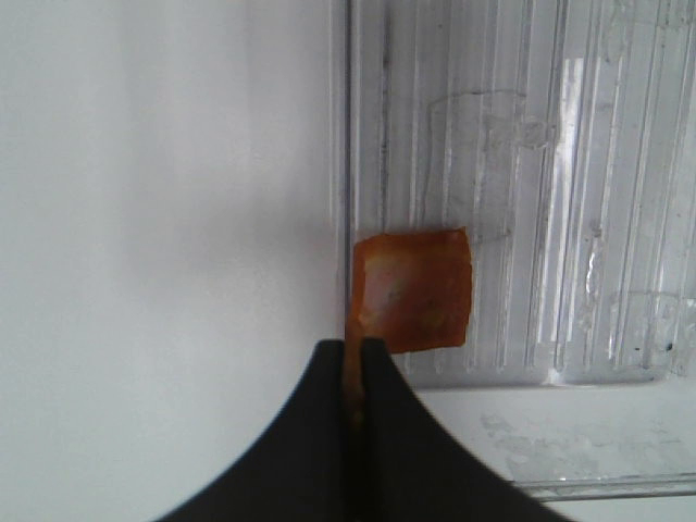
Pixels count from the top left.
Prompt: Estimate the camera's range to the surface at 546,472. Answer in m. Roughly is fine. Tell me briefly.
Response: Looking through the camera, the surface at 546,472 is about 0.21m away.

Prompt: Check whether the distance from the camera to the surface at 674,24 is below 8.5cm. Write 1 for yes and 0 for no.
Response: 0

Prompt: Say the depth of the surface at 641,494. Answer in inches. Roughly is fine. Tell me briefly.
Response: The estimated depth of the surface at 641,494 from the camera is 8in.

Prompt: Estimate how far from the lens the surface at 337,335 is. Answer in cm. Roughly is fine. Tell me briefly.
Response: The surface at 337,335 is at a depth of 19cm.

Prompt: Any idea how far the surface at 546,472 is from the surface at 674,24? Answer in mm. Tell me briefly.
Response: Measured in 3D, the distance from the surface at 546,472 to the surface at 674,24 is 166mm.

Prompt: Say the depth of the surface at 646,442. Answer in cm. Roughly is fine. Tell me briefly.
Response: From the viewpoint of this photo, the surface at 646,442 is 21cm away.

